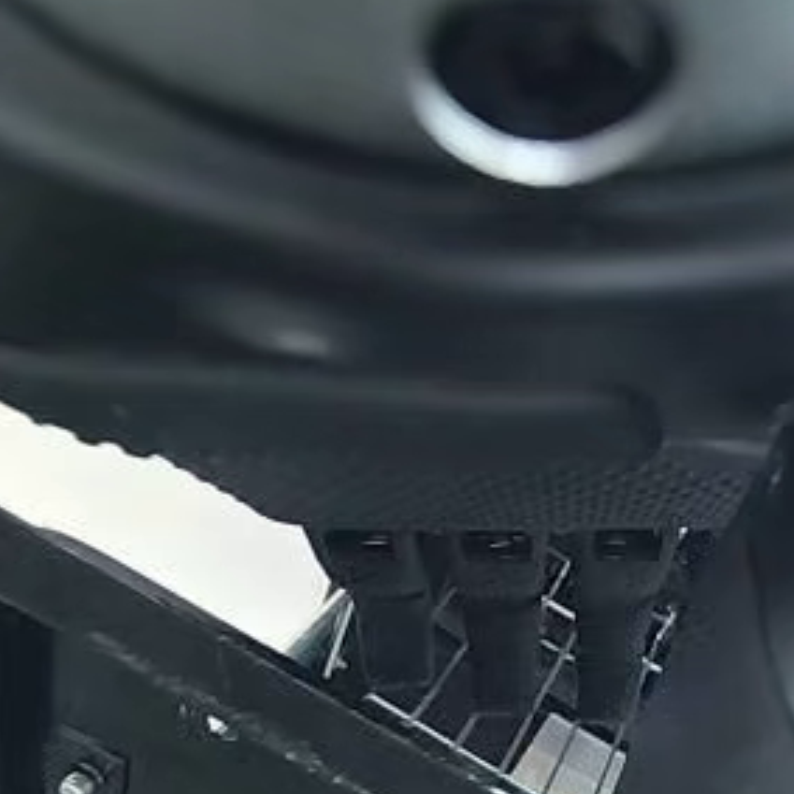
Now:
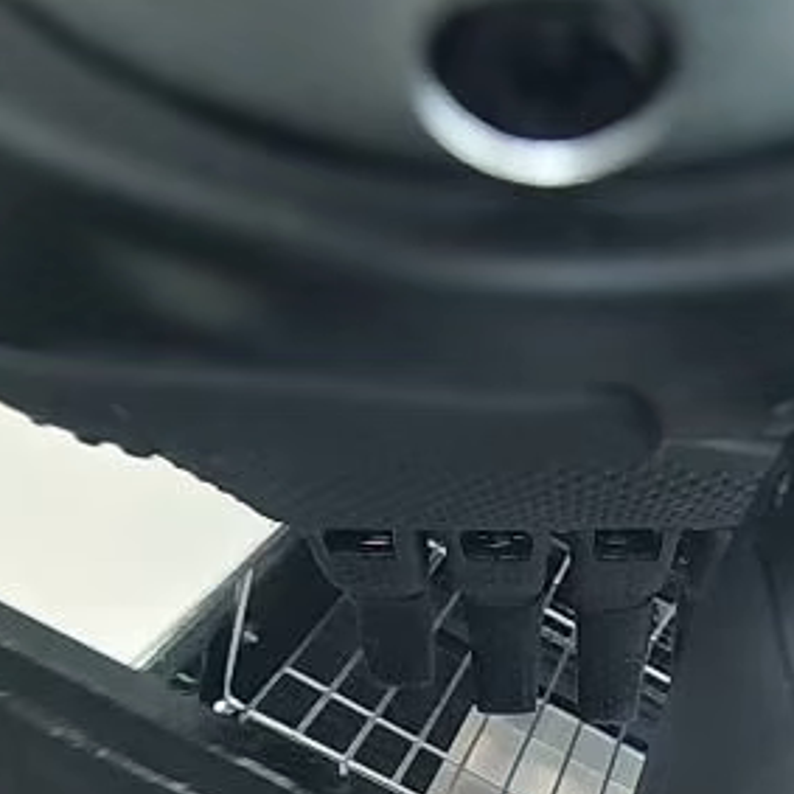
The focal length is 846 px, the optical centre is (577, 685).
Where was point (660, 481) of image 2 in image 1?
on the gripper
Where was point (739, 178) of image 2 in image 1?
on the gripper
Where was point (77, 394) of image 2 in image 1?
on the gripper
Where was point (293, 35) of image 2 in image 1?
on the gripper
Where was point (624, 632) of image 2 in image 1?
on the gripper
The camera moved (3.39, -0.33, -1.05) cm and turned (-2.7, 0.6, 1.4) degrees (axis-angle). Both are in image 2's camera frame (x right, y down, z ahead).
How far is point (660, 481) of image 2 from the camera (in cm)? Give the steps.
In image 1: it moves with the camera, so can't triangulate
Estimated depth ≈ 7.1 cm
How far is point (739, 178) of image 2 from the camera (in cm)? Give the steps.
In image 1: it moves with the camera, so can't triangulate
Estimated depth ≈ 4.1 cm
